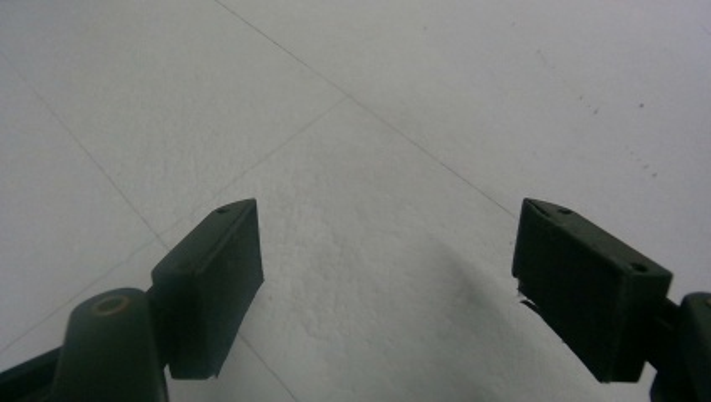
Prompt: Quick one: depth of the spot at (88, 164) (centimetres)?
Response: Its depth is about 13.7 cm.

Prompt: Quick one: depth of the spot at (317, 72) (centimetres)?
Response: Its depth is about 16.5 cm.

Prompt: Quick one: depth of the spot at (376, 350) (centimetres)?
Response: Its depth is about 11.0 cm.

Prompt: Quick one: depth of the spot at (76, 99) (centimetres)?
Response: Its depth is about 15.2 cm.

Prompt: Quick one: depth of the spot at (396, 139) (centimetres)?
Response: Its depth is about 14.9 cm.

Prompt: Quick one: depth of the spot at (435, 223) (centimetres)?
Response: Its depth is about 13.2 cm.

